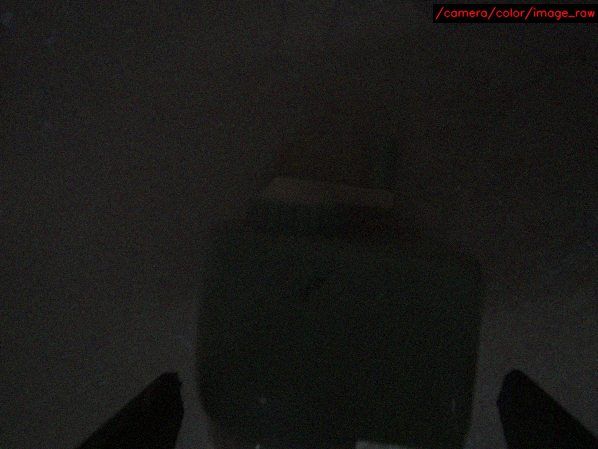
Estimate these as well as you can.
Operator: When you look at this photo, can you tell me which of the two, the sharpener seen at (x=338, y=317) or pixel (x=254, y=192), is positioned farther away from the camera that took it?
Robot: pixel (x=254, y=192)
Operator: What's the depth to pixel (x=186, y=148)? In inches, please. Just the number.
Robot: 5.9
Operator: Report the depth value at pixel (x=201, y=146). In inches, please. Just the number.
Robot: 5.9
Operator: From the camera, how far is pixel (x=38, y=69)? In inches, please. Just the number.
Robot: 6.2
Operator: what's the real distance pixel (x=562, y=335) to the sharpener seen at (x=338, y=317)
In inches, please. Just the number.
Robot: 4.6
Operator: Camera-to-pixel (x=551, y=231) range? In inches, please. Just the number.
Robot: 5.0
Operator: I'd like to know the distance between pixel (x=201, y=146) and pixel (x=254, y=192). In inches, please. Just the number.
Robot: 1.2
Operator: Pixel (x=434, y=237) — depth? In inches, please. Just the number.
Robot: 5.4
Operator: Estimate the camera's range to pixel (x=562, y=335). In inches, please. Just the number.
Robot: 5.1
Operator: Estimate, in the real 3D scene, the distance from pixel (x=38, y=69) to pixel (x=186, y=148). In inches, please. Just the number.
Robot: 3.0
